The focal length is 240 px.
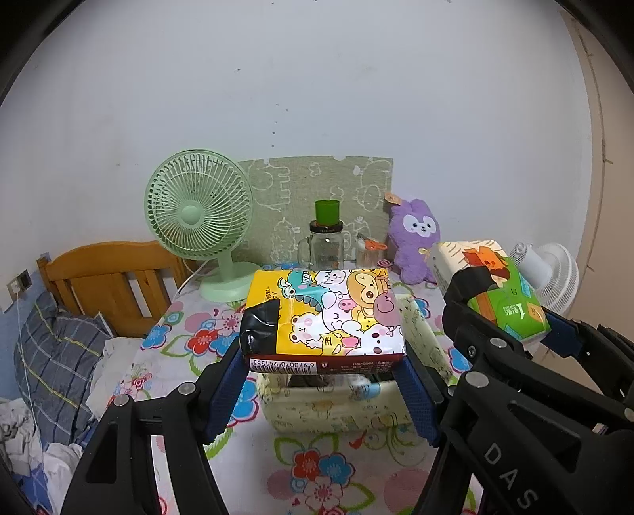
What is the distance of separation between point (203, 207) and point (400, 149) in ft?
1.59

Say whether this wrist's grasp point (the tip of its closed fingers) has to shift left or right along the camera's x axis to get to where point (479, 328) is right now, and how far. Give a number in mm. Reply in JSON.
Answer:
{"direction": "right", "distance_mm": 67}

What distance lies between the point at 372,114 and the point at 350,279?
560 millimetres

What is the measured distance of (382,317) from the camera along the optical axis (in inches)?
4.23

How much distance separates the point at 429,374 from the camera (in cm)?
8.0

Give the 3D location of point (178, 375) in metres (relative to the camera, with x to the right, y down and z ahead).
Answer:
(-0.223, 0.155, 0.314)

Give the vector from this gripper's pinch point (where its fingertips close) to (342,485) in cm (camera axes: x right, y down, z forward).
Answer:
(2.4, 18.3, 5.4)

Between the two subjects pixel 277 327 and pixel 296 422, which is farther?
pixel 296 422

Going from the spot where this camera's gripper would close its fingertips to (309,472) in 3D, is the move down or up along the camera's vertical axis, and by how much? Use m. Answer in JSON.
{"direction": "down", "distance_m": 0.176}

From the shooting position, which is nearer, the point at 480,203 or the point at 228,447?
the point at 228,447

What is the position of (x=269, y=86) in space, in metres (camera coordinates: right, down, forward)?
(-0.121, -0.456, 0.446)

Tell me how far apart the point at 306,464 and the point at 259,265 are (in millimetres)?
536

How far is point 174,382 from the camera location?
0.30m

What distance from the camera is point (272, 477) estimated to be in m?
0.19

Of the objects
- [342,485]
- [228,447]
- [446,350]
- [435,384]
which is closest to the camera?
[435,384]

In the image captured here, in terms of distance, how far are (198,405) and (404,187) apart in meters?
0.65

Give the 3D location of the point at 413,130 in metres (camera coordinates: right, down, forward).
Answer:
(0.242, -0.377, 0.511)

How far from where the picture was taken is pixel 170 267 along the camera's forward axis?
0.61 metres

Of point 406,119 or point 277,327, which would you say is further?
point 406,119

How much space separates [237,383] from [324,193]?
1.843 feet

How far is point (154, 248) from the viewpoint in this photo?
57.9cm

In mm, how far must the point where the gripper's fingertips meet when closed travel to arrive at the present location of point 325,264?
395

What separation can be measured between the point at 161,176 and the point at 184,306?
0.941 feet

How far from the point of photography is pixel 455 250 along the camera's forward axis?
121 mm

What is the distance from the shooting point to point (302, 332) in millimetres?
103

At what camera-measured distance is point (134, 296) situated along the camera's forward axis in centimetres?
68.2

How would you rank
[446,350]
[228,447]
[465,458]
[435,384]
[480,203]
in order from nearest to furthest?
[465,458], [435,384], [228,447], [446,350], [480,203]
